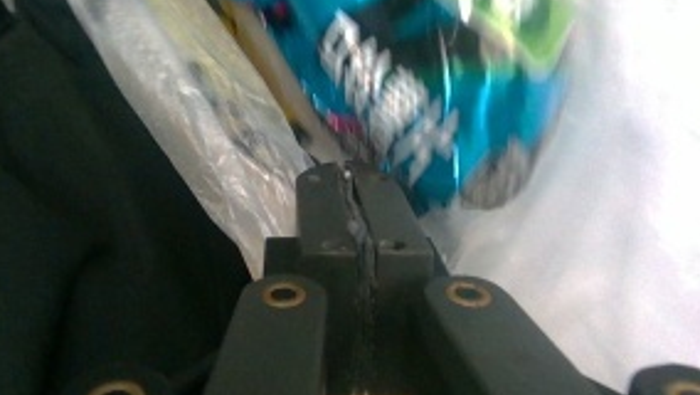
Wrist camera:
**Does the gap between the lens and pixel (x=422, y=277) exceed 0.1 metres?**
no

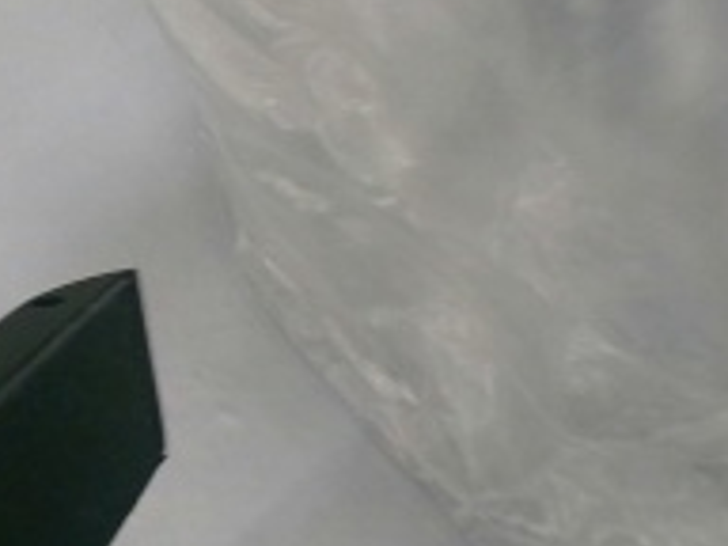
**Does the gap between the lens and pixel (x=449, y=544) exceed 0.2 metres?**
no

